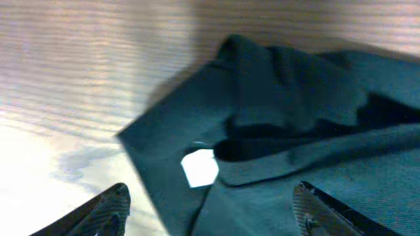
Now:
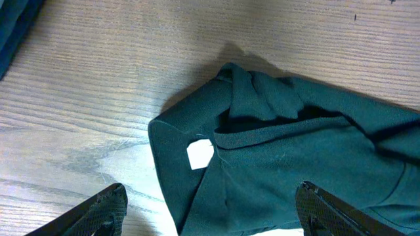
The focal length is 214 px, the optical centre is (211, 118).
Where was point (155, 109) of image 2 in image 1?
[138, 107]
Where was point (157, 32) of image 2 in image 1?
out of view
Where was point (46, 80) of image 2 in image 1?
[0, 72]
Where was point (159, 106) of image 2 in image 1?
[141, 103]
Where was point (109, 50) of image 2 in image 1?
[66, 26]
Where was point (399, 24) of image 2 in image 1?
out of view
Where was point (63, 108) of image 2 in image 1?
[28, 107]
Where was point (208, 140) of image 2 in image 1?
[211, 151]
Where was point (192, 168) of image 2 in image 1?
[191, 185]
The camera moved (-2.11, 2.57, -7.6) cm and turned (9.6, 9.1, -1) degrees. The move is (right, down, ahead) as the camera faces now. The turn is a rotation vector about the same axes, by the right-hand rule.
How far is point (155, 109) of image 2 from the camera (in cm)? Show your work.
Match in image 1: (138, 107)
Lens distortion: small
Corrected for the turn = (138, 107) rotated by (-9.6, -9.1, 1) degrees = (97, 142)
Disparity in x = 97 - 155 = -58 px
Pixels from centre = 97 - 211 = -114 px
Depth = (focal length * move right - pixels from centre * move ahead) / disparity = (214 * (-2.11) - (-114) * (-7.6)) / (-58) = (-451.54 - 866.4) / (-58) = -1317.94 / (-58) = 22.7 cm
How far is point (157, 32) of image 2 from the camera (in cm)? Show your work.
Match in image 1: out of view, so can't triangulate
Depth by eye ≈ 21.3 cm
